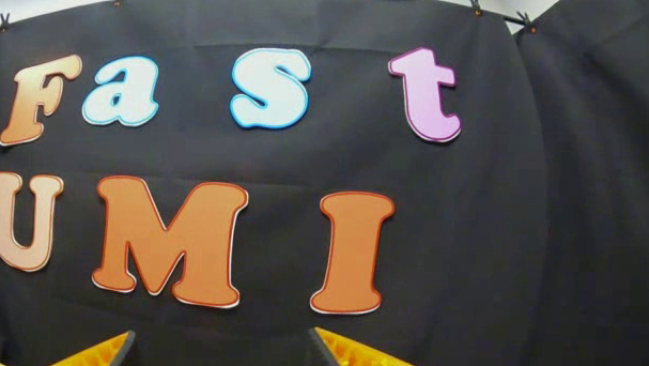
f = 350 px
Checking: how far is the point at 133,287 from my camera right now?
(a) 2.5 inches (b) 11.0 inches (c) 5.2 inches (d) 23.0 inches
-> d
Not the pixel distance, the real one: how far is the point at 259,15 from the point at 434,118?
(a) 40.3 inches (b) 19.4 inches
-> b
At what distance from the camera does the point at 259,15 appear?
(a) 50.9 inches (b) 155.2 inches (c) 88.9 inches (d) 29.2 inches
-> d
